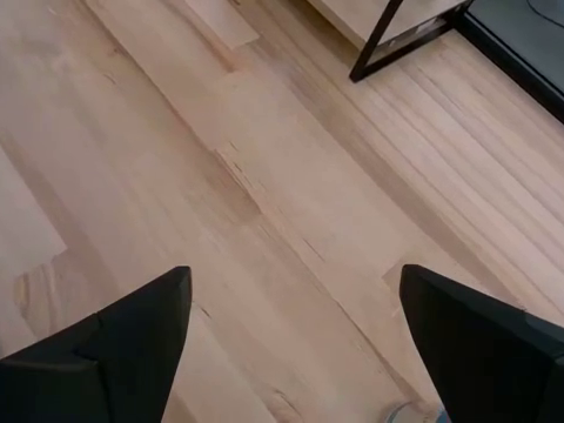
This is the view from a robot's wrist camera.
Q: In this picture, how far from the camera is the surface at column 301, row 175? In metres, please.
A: 0.350 m.
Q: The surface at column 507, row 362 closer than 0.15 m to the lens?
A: Yes.
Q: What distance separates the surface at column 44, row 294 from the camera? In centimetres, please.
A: 25.4 cm.
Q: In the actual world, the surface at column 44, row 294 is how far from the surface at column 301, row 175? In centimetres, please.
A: 22.5 cm.
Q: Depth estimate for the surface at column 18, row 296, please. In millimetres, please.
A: 249 mm.
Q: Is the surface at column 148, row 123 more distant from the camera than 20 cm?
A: Yes.
